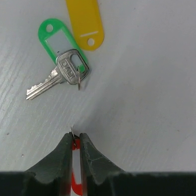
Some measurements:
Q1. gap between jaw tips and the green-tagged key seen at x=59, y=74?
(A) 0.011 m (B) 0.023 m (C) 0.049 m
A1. (C)

